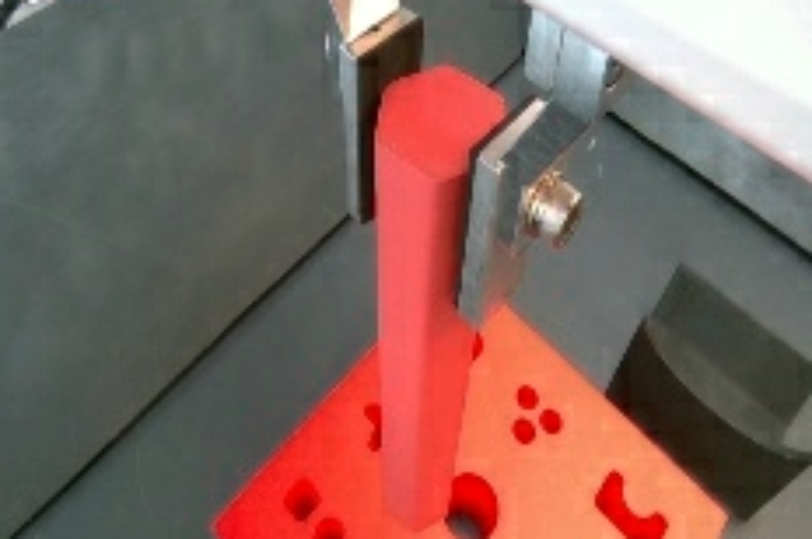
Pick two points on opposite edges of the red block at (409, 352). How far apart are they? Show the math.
True size ≈ 15.6 cm
Endpoints: (389, 509), (446, 68)
Size in pixels = √((446 - 389)² + (509 - 68)²) = 445 px
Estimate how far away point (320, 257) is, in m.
0.49
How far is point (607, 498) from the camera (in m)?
0.37
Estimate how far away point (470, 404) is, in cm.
37.0
